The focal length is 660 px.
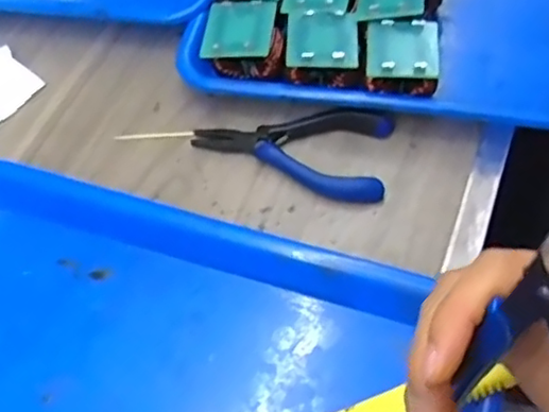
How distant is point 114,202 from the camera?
39.7 centimetres

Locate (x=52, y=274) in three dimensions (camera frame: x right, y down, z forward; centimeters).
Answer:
(-12.8, 3.9, 40.2)

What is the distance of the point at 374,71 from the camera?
40.0 centimetres

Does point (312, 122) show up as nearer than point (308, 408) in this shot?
No

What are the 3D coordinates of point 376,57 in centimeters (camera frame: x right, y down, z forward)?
(6.4, -9.3, 40.6)

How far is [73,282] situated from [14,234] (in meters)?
0.04

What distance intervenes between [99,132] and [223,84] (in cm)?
9.2

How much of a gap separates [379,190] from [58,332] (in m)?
0.20

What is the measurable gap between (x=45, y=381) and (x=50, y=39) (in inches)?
10.08

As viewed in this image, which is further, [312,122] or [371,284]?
[312,122]

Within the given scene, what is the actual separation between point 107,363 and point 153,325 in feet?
0.10

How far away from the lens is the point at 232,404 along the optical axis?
35.9 cm

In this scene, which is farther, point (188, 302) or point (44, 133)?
point (44, 133)

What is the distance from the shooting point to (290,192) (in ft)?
1.36

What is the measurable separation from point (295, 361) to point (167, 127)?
0.591 feet

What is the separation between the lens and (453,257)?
387 millimetres

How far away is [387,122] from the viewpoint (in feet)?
1.39

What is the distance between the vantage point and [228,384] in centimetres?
36.4

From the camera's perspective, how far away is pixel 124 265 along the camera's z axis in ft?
1.31

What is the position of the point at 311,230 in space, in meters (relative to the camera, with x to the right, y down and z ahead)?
(0.023, 0.015, 0.404)

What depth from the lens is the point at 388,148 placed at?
42.8 cm

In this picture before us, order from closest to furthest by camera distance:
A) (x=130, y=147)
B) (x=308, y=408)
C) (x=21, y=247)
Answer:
(x=308, y=408)
(x=21, y=247)
(x=130, y=147)

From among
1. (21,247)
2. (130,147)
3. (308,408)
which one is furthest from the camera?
(130,147)
